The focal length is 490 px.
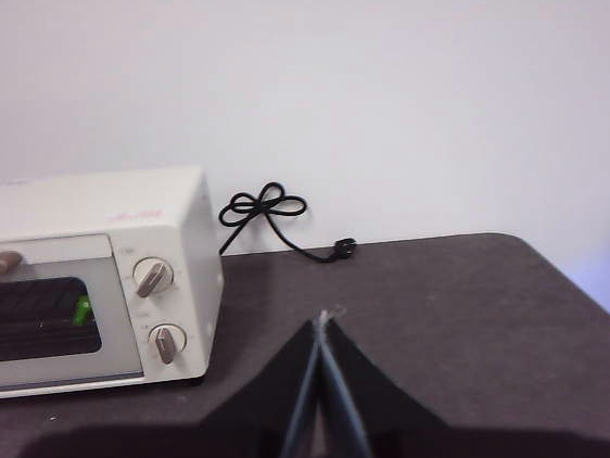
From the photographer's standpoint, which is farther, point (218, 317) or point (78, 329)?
point (218, 317)

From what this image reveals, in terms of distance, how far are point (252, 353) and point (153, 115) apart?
40.4 centimetres

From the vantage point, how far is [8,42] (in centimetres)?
70.5

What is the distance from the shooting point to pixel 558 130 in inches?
33.10

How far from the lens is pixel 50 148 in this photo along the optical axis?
0.766 m

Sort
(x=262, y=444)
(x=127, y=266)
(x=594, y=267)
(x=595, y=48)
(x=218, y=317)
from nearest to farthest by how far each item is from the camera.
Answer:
(x=262, y=444)
(x=127, y=266)
(x=218, y=317)
(x=595, y=48)
(x=594, y=267)

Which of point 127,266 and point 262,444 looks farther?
point 127,266

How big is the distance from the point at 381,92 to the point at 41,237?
54.4 centimetres

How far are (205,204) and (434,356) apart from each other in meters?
0.332

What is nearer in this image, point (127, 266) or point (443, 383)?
point (127, 266)

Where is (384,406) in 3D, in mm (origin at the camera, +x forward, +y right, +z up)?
(85, 14, -31)

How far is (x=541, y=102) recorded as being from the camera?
0.818 metres

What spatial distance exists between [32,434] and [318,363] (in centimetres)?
49.5

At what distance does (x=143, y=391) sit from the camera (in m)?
0.538

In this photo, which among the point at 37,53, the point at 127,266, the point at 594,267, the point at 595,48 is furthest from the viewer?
the point at 594,267

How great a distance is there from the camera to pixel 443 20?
754 mm

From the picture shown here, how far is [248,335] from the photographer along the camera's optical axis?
0.624m

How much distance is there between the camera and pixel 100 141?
769 millimetres

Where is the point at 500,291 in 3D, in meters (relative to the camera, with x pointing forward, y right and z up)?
(0.690, 0.279, -0.089)

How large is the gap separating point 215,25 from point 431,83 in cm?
34.5

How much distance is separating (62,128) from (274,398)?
2.563ft

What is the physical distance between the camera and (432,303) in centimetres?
67.0

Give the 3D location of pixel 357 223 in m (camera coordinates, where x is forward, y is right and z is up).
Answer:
(0.868, 0.094, 0.011)
